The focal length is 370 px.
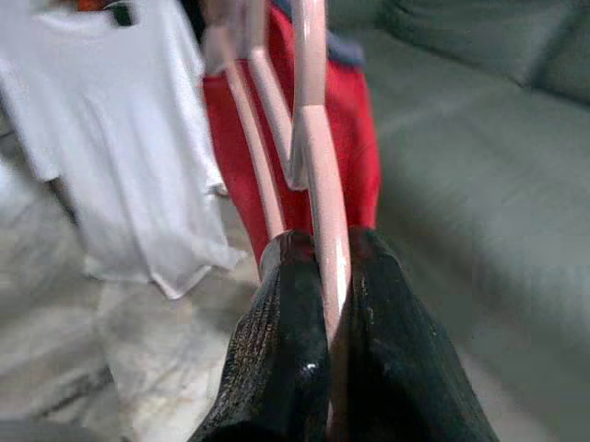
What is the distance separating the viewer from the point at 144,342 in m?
0.878

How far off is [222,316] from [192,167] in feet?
1.244

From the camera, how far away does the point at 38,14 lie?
2.011 feet

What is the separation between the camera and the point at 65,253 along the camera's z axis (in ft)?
3.655

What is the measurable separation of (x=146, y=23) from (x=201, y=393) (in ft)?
2.372

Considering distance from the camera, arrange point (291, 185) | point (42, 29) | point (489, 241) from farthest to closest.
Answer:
point (42, 29) → point (489, 241) → point (291, 185)

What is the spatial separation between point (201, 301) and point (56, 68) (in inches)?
23.27

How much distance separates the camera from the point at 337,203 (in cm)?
7.7

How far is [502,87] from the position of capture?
86.0 cm

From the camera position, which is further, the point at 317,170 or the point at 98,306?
the point at 98,306

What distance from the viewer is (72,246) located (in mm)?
1134

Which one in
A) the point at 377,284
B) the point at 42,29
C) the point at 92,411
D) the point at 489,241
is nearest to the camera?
the point at 377,284

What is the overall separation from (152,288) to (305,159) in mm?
998

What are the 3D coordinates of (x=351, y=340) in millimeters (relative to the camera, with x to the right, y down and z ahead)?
(10, 22, 66)

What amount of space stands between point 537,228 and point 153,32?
0.674 metres

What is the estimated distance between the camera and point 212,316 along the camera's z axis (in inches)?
35.91

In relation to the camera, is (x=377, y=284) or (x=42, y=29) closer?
(x=377, y=284)

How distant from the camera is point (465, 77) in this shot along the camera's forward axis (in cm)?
88.3

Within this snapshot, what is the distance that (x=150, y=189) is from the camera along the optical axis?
2.595ft

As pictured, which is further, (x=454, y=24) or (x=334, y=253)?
(x=454, y=24)

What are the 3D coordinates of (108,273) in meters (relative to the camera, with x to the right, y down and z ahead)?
(-0.510, 0.148, 1.001)

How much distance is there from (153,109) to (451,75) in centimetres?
68.3

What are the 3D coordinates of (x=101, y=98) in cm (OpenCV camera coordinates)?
(-36.7, -22.6, 69.6)
